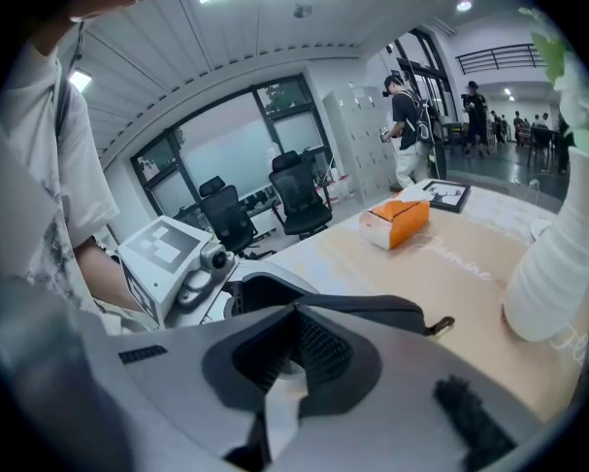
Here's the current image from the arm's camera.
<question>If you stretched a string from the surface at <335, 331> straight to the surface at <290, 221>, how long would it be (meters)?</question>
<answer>1.55m</answer>
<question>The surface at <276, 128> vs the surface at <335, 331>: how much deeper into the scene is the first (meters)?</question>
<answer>2.12m</answer>
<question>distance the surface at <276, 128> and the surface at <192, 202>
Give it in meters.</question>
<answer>2.00m</answer>
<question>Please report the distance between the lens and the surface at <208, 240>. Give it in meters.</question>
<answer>0.14m</answer>
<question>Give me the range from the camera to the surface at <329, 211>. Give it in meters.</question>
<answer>1.48m</answer>
